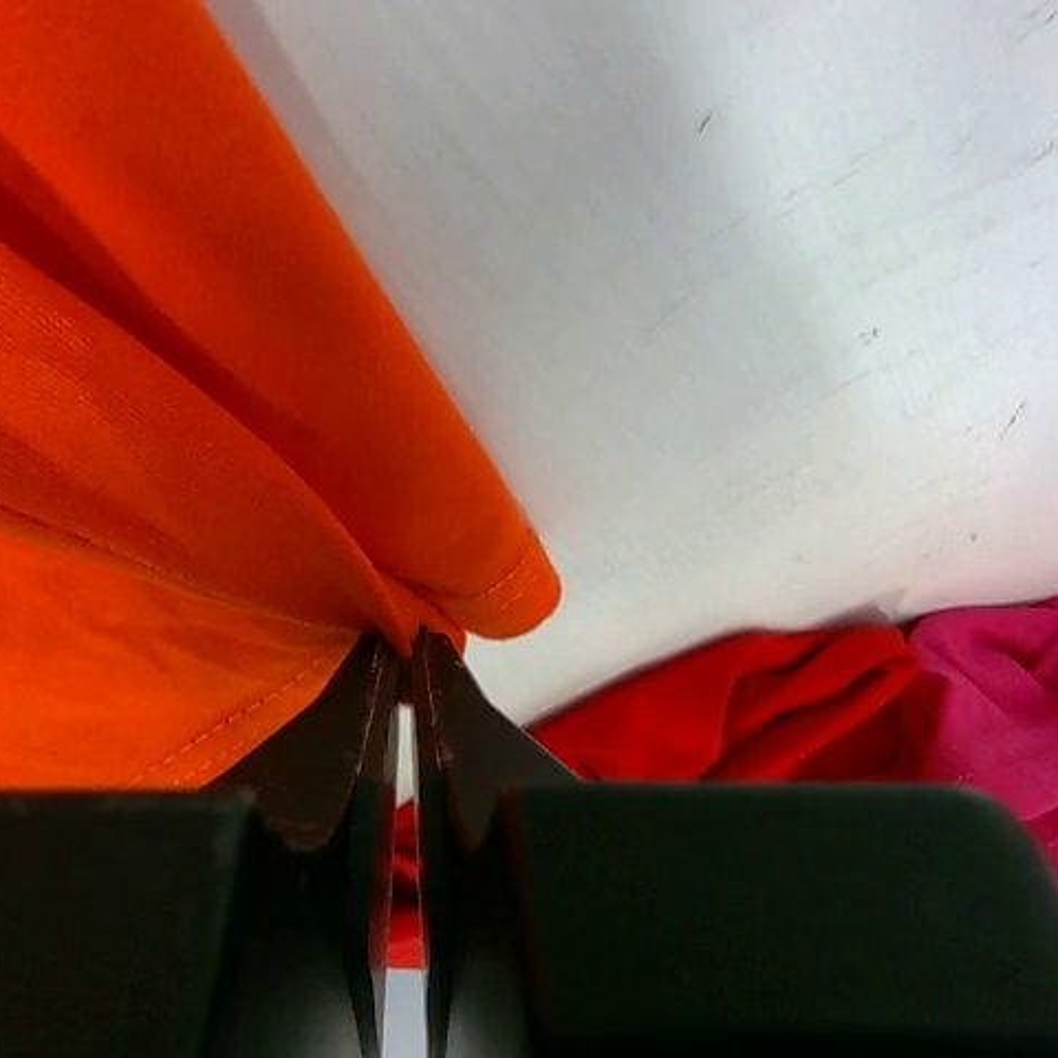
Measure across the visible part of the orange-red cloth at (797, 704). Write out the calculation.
True span ≈ 8.7 cm
Edges: (578, 704), (933, 704)
Span in the image = 933 - 578 = 355 px
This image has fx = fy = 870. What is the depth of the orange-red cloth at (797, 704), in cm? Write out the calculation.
Depth = focal length × true span / span in the image = 870 × 8.7 / 355 = 21.3 cm
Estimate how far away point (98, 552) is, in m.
0.132
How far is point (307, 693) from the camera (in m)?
0.163
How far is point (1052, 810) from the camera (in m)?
0.192
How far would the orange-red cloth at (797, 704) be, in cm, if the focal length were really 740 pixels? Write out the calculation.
Depth = focal length × true span / span in the image = 740 × 8.7 / 355 = 18.1 cm
